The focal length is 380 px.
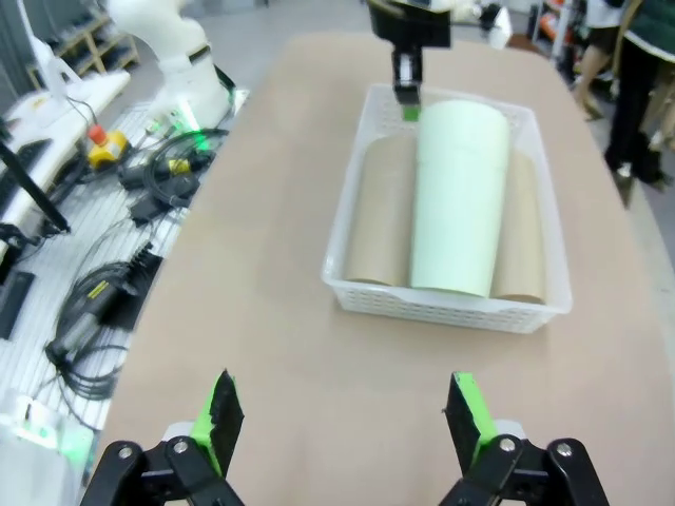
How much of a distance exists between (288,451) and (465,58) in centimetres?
74.1

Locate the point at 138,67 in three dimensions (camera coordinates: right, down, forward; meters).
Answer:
(-1.699, -1.636, 2.571)

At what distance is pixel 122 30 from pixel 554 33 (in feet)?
9.50

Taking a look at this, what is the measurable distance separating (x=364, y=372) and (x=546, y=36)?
343.8cm

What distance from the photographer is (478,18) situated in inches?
12.07

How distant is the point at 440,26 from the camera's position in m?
0.31

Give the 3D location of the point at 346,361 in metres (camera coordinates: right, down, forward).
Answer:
(0.003, 0.088, 0.344)

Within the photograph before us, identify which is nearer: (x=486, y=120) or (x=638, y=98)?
(x=486, y=120)

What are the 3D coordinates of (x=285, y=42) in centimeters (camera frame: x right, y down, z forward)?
(-42.5, -163.4, 247.1)

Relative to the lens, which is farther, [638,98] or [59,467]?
[638,98]

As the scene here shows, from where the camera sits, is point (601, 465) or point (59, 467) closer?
point (601, 465)

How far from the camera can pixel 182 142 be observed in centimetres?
72.9

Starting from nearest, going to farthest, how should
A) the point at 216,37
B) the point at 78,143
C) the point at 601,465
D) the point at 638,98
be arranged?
1. the point at 601,465
2. the point at 78,143
3. the point at 638,98
4. the point at 216,37

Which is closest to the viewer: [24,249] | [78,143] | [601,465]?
[601,465]

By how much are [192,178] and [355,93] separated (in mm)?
346

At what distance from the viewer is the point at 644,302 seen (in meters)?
0.35

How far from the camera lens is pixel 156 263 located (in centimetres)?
57.8

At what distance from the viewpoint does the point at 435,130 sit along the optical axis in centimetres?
30.2

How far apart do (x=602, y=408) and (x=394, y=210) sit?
281 mm

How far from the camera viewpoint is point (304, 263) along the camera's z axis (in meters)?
0.41

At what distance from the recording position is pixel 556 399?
305 millimetres

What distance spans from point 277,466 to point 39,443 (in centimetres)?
38.5

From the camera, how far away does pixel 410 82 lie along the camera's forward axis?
361mm
